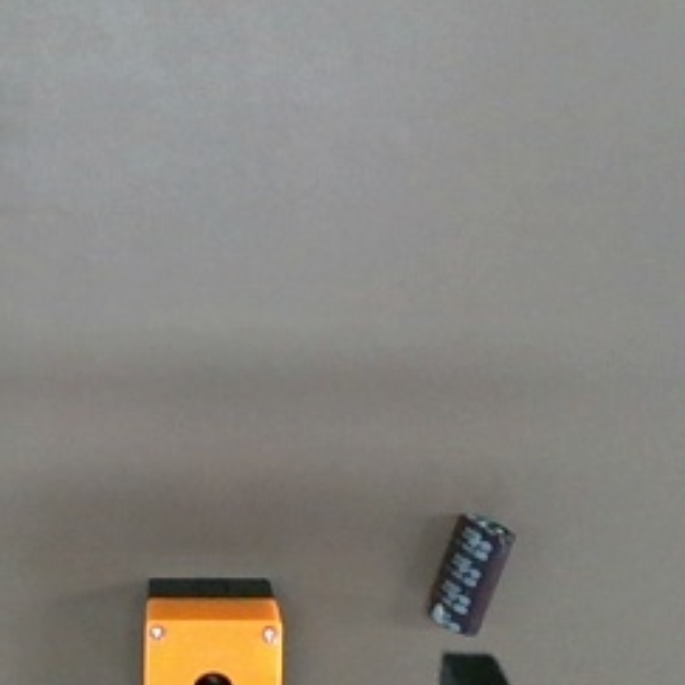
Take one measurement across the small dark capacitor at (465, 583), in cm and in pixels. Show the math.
Actual size ~ 6.5 cm
Opposite edges: (448, 627), (490, 519)
Apparent size = sqrt((490 - 448)**2 + (627 - 519)**2) = 116 px
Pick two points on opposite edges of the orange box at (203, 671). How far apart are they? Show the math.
Actual size ~ 7.1 cm
Opposite edges: (143, 670), (279, 673)
Apparent size = sqrt((279 - 143)**2 + (673 - 670)**2) = 136 px
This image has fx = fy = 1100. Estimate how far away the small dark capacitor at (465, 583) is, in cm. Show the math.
Distance = focal length * actual size / apparent size = 1100 * 6.5 / 116 = 61.6 cm
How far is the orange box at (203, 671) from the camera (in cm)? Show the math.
Distance = focal length * actual size / apparent size = 1100 * 7.1 / 136 = 57.4 cm
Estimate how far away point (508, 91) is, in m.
0.607
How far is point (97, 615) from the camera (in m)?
0.630
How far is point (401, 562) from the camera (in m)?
0.632
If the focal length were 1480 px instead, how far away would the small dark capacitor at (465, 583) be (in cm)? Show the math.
Distance = focal length * actual size / apparent size = 1480 * 6.5 / 116 = 82.9 cm
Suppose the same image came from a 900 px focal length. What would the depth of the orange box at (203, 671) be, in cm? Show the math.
Distance = focal length * actual size / apparent size = 900 * 7.1 / 136 = 47.0 cm
